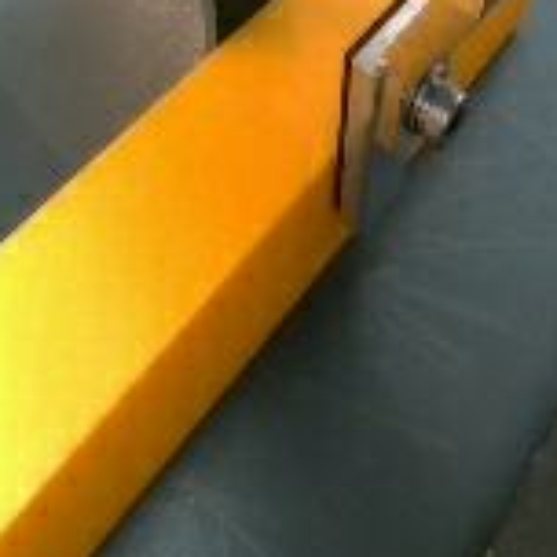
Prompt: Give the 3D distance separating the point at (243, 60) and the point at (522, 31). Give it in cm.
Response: approx 11.8cm

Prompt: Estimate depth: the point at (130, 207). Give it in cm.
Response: Around 11.4cm.

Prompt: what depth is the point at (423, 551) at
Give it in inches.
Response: 5.2in.

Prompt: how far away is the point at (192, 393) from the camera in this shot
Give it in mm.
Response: Maybe 121mm.

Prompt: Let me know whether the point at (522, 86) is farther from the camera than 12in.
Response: No.

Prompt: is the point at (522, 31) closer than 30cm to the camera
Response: Yes.

